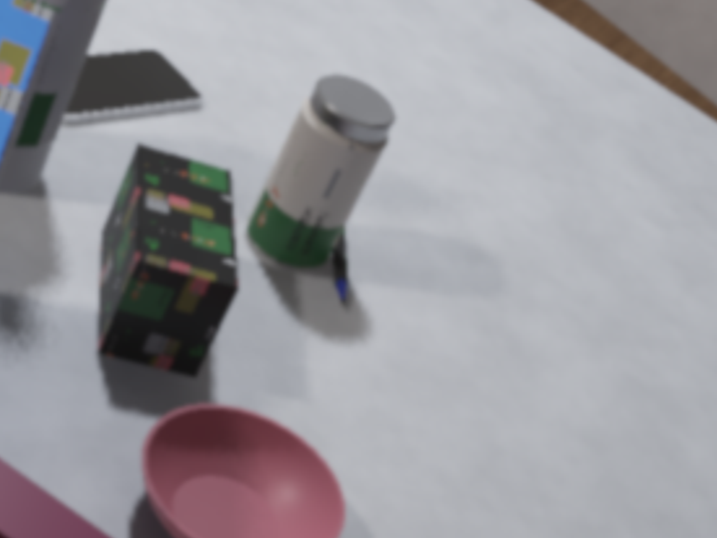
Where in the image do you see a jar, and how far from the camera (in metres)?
(320, 172), 1.143 metres

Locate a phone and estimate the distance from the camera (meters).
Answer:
(128,87), 1.278 meters

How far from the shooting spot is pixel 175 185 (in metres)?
1.07

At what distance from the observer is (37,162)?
1127 millimetres

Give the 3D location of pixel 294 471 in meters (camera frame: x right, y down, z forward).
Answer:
(-0.038, 0.122, 0.999)

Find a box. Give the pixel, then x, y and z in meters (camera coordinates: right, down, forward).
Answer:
(167, 263), at (-0.115, -0.003, 1.007)

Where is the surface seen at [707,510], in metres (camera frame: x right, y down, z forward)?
(0.252, 0.174, 1.178)

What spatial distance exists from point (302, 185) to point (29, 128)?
0.19 metres

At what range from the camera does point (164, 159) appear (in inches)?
42.98

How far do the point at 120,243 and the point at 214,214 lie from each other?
62mm

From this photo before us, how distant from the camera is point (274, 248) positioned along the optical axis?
118.3 centimetres

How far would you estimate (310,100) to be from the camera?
114.2cm

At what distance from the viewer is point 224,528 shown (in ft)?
3.15

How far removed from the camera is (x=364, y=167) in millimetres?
1148

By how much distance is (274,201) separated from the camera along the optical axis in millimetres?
1171
